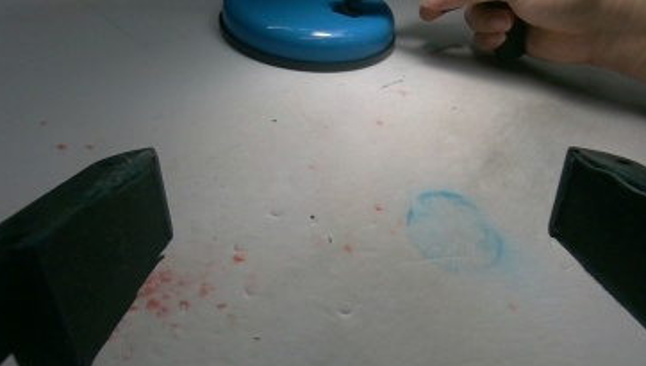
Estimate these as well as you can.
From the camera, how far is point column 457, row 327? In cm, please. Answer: 14.4 cm.
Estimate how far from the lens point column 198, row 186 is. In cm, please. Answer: 18.2 cm.
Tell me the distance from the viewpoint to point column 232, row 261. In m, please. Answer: 0.155 m.
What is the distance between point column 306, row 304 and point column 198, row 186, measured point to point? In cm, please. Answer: 7.7 cm.
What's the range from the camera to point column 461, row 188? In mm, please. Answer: 201 mm.
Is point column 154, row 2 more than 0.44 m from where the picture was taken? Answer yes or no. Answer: No.
